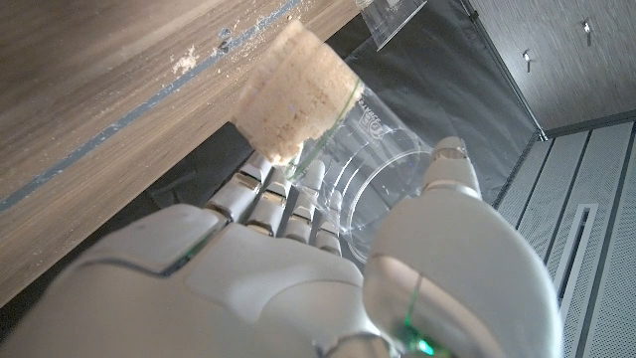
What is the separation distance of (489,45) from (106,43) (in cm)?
120.9

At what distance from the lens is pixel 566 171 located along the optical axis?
1578 millimetres

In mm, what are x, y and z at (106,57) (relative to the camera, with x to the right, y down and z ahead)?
(-156, -87, 161)

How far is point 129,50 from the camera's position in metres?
0.170

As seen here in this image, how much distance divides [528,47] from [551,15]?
185mm

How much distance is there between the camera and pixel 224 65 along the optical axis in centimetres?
30.2

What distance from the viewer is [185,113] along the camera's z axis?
32.4cm

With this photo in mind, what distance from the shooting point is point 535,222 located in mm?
1475

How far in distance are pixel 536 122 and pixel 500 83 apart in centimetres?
27.4

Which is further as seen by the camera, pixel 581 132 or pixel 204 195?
pixel 581 132

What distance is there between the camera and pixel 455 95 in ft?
2.698

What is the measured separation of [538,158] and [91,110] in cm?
254.1

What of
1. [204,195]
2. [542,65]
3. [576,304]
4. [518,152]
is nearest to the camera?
[204,195]

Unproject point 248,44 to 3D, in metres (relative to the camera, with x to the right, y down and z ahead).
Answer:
(-0.102, -0.184, 0.308)

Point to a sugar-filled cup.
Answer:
[318, 118]

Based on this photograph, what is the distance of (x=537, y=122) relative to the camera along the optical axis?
3.296ft

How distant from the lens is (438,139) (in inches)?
30.67

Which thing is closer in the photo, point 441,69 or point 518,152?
point 441,69
